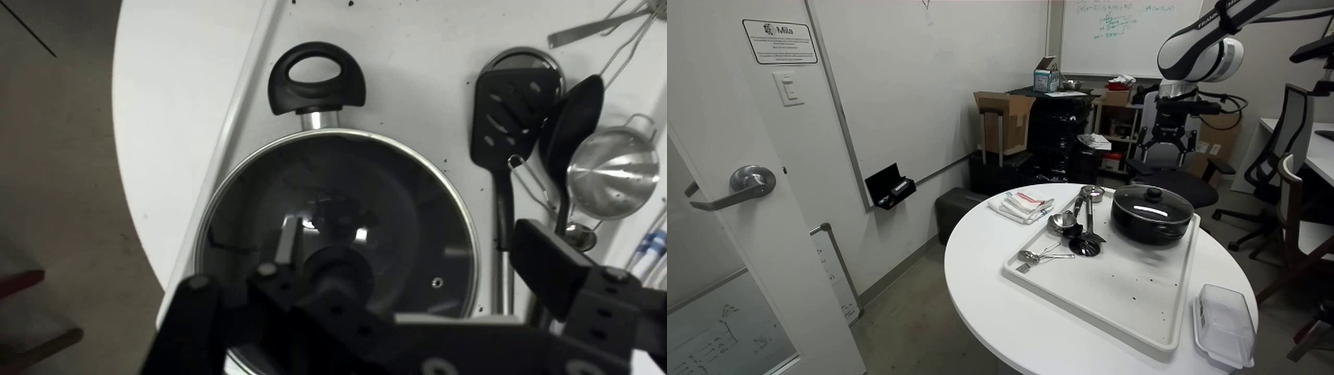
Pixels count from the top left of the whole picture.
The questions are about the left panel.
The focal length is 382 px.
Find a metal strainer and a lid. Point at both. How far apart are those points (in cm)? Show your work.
Metal strainer: pixel (614, 172), depth ≈ 36.7 cm
Lid: pixel (359, 183), depth ≈ 39.8 cm
Gap in the image plane ≈ 24.3 cm
Depth gap = 39.8 − 36.7 = 3.1 cm
Total distance = √(gap in the image plane² + depth gap²) = √(24.3² + 3.1²) = 24.5 cm
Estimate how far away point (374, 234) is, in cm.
41.2
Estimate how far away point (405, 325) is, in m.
0.10
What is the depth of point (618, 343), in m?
0.08
